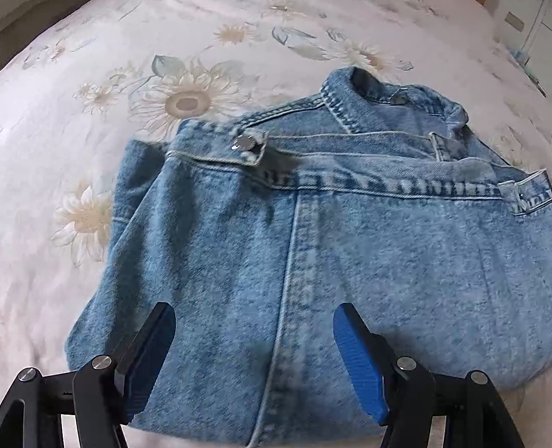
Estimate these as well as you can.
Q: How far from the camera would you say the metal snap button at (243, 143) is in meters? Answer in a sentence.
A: Its depth is about 0.196 m.
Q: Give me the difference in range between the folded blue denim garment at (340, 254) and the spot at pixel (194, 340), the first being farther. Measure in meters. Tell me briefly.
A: Estimated 0.032 m.
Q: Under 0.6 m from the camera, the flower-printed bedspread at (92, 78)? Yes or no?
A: Yes.
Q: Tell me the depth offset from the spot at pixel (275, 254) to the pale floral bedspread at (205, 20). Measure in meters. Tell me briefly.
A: 0.196 m.
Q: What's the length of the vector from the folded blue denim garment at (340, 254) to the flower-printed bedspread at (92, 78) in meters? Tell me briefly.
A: ~0.366 m
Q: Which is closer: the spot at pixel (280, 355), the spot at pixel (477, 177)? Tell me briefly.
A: The spot at pixel (280, 355), by the look of it.
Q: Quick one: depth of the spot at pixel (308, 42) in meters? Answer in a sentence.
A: The camera is 0.336 m from the spot at pixel (308, 42).
